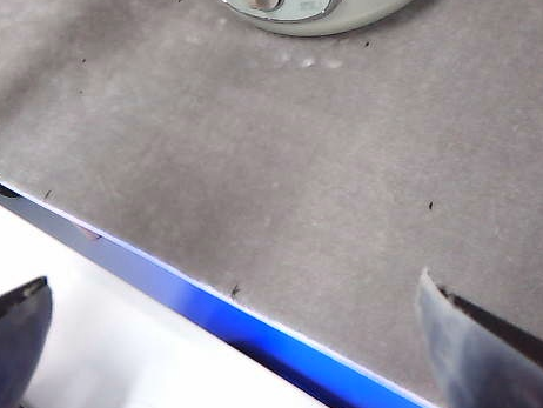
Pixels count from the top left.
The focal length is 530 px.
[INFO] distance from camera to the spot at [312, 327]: 38.8 cm
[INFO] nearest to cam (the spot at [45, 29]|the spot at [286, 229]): the spot at [286, 229]
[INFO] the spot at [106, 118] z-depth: 51.4 cm
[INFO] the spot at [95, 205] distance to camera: 47.6 cm
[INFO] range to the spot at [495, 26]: 44.6 cm
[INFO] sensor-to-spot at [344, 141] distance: 44.1 cm
